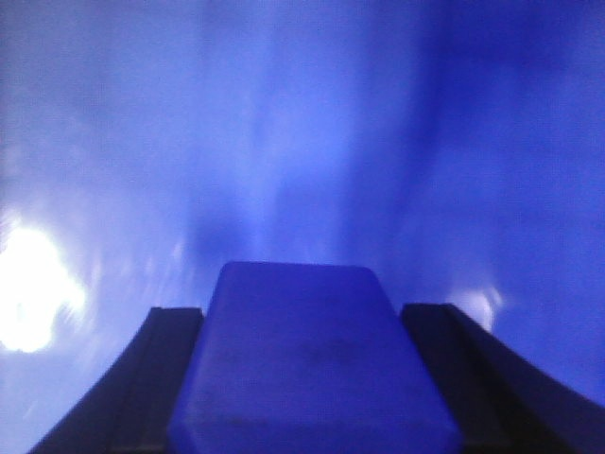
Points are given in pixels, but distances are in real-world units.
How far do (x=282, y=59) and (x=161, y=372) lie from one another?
0.433 ft

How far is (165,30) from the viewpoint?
0.174 m

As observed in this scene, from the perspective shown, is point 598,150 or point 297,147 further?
point 598,150

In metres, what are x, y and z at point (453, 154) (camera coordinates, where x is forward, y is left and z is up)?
(0.195, -0.063, 0.024)

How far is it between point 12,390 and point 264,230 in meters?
0.107

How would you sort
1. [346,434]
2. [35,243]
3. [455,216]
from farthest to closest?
[455,216]
[35,243]
[346,434]

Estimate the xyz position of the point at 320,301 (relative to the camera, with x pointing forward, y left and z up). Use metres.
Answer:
(0.099, -0.004, -0.019)

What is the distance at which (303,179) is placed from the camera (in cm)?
18.5

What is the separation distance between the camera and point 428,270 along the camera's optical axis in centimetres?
19.5

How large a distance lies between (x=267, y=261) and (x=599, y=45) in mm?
170

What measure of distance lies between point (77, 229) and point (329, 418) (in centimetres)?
13.7

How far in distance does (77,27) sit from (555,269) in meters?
0.215

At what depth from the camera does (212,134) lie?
179 mm

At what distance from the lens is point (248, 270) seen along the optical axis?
4.49 inches

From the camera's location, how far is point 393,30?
18.8cm

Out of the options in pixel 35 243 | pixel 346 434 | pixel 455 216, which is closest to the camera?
pixel 346 434

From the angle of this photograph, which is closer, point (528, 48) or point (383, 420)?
point (383, 420)

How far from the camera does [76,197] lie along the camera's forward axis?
0.562 ft

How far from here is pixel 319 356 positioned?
0.267 ft

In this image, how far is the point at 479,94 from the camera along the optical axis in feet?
0.640

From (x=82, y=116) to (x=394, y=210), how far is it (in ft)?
0.409

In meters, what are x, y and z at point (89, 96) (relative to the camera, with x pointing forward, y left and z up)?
(0.171, 0.078, 0.042)

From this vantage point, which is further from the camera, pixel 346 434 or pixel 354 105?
pixel 354 105
